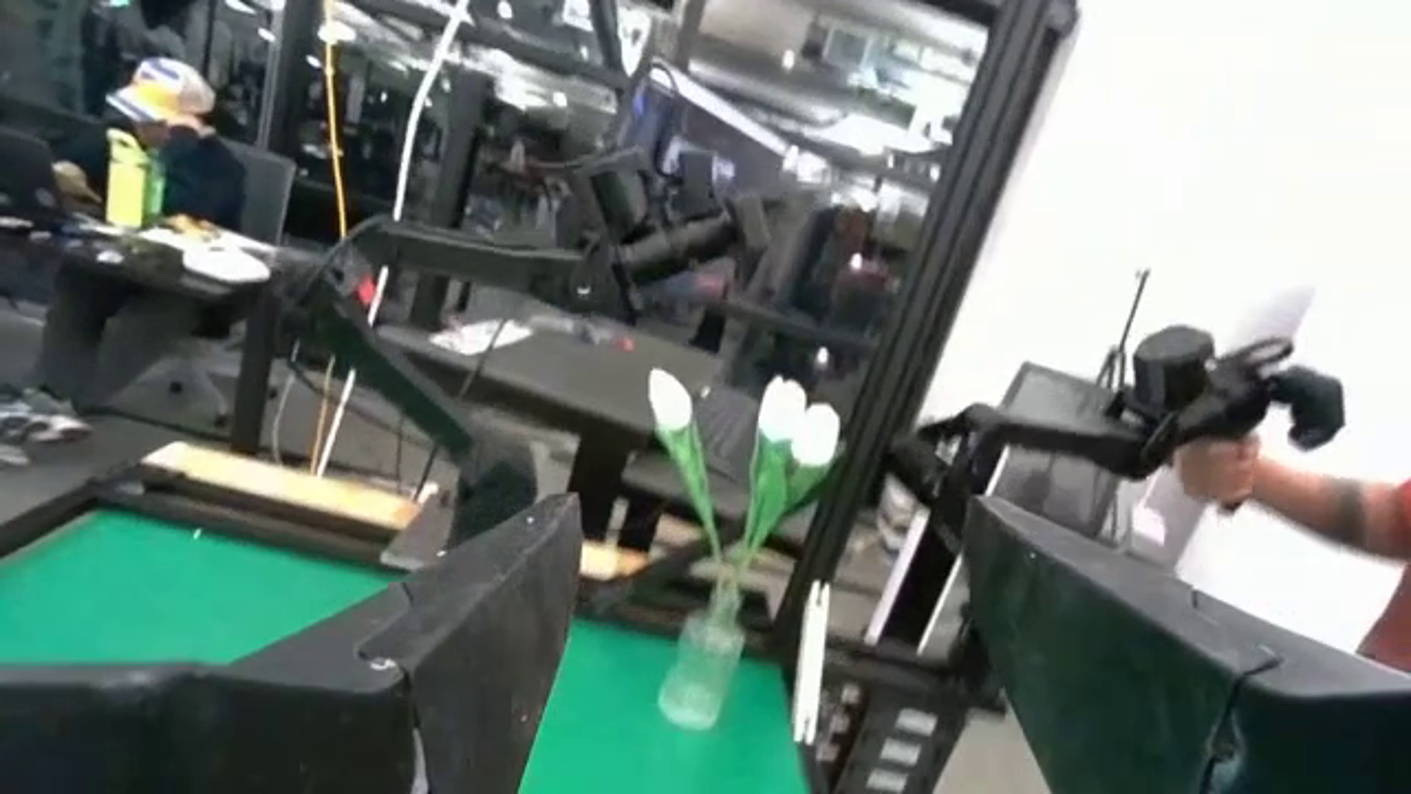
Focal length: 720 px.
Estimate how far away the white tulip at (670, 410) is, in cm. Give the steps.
Physical size ≈ 4.7 cm
Edges: (670, 376), (670, 431)
Apparent size = 431 - 376 = 55 px
Depth = focal length * physical size / apparent size = 720 * 4.7 / 55 = 61.5 cm
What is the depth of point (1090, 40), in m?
3.05
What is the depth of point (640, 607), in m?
0.80
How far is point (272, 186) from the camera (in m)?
2.75
